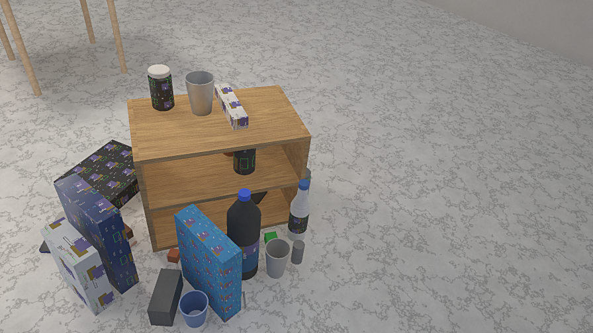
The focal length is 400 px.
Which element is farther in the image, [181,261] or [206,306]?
[181,261]

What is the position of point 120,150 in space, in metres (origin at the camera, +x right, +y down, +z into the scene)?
(-0.626, -0.058, 1.423)

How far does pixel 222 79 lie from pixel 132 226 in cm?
97.2

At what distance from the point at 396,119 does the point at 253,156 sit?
0.930 m

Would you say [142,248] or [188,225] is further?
[142,248]

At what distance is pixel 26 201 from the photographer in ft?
4.211

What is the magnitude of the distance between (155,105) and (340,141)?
0.828 m

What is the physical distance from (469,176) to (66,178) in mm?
1400

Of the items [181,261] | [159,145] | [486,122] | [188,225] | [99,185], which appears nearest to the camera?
[188,225]

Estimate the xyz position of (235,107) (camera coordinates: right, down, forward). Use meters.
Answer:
(-0.169, -0.163, 1.106)

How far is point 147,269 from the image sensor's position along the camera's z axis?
1.140 metres

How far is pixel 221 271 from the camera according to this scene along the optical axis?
90.1 cm

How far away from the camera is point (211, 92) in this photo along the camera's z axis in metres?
1.085

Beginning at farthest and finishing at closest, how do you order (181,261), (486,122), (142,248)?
1. (486,122)
2. (142,248)
3. (181,261)

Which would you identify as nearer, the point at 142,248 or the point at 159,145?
the point at 159,145

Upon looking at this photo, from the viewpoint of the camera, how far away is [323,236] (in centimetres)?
129.7

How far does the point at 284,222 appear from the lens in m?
1.315

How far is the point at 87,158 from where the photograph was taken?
137.5 cm

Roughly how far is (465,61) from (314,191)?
5.145ft

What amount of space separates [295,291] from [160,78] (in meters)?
0.689

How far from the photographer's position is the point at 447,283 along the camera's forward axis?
3.963ft

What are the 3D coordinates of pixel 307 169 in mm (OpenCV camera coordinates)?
(36, 10, 1339)

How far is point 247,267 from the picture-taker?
43.61 inches
